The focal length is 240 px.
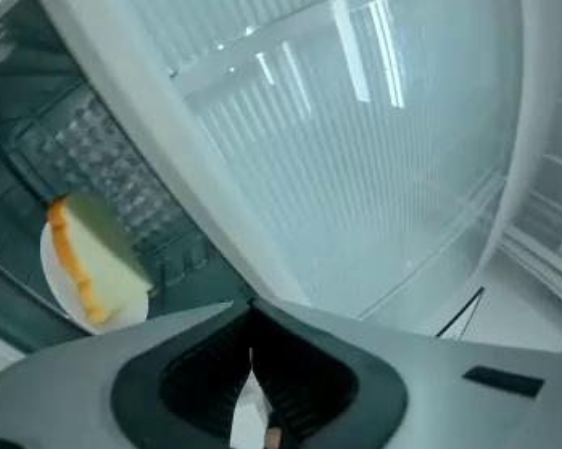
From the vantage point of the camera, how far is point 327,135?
47.5 cm

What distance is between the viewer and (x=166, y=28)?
0.789 ft

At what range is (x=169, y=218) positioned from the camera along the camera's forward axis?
1.236ft

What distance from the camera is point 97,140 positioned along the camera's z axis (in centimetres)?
26.1

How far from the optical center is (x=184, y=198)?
0.398 ft

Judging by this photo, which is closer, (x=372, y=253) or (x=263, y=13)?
(x=263, y=13)

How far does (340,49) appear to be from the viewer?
37.5cm

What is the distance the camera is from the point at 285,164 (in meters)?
0.470

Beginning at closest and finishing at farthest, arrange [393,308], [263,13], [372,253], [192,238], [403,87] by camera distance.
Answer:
[263,13] < [192,238] < [403,87] < [372,253] < [393,308]

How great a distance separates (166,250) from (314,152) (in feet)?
1.128

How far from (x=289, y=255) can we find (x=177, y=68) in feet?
1.599

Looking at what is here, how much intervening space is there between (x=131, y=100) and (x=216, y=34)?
296mm

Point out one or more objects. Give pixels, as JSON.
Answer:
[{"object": "small round white plate", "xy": [57, 282]}, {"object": "food", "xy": [105, 250]}]

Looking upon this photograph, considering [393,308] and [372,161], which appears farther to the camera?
[393,308]

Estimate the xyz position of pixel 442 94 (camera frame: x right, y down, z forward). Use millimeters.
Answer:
(464, -340, 569)

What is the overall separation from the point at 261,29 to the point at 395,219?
676 millimetres

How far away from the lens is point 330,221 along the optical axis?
2.042 feet

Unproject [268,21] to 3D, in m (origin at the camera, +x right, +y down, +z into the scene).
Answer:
(-0.010, -0.309, 0.293)
